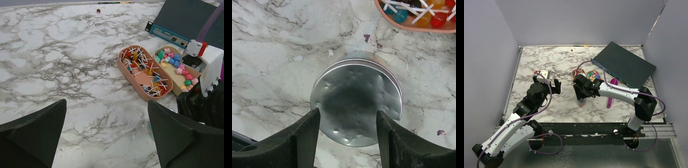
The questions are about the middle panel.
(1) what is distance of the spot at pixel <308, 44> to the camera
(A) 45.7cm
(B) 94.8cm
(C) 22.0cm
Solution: (C)
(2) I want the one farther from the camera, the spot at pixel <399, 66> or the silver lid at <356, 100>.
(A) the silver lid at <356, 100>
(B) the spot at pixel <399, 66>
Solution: (B)
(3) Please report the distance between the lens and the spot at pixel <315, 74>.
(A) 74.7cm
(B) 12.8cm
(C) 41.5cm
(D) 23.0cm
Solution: (D)
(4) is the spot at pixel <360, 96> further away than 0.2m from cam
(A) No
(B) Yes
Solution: (A)
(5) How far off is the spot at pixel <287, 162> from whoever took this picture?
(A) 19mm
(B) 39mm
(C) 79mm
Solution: (C)
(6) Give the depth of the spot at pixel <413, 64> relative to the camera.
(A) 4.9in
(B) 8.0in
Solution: (B)
